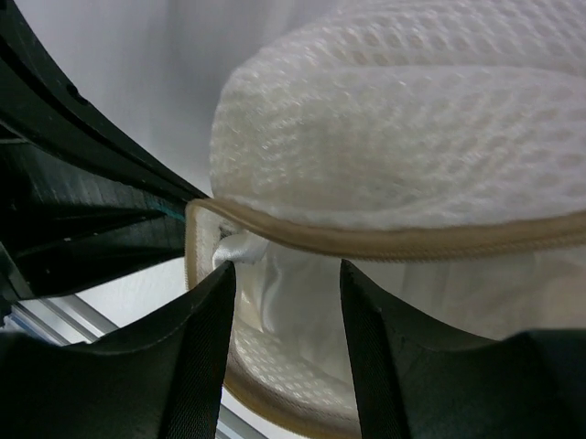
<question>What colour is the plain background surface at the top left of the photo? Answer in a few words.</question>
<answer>Pale grey</answer>
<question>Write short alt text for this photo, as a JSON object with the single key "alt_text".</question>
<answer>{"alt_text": "Close-up of white mesh material with tan edging, with dark gripper fingers in the foreground and a black mechanical part at left."}</answer>
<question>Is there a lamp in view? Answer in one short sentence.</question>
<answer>No, there is no lamp in view.</answer>
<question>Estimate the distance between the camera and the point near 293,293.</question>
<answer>roughly 153mm</answer>
